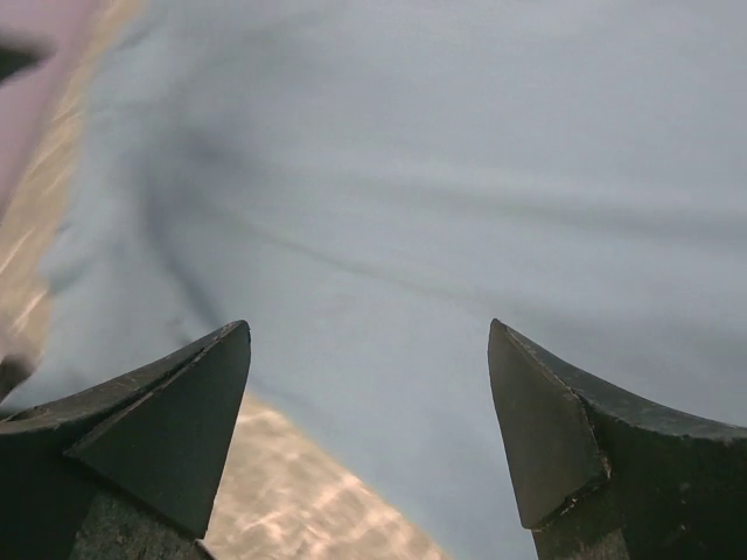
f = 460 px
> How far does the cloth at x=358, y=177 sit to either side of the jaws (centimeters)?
For the cloth at x=358, y=177: 1.4 cm to the left.
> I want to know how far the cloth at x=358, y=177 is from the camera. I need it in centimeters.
33.4 cm from the camera.
